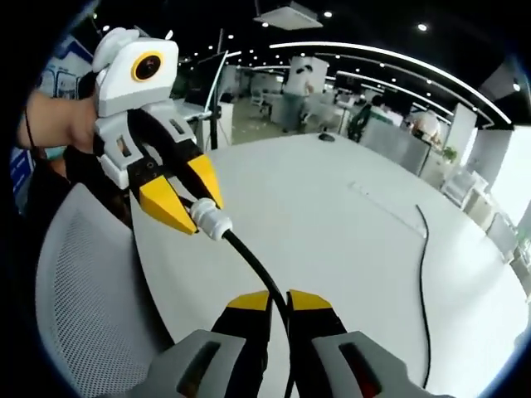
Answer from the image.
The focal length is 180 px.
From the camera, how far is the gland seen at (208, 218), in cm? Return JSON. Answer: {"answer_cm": 11.5}
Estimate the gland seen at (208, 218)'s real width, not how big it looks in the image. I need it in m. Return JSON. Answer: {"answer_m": 0.020}
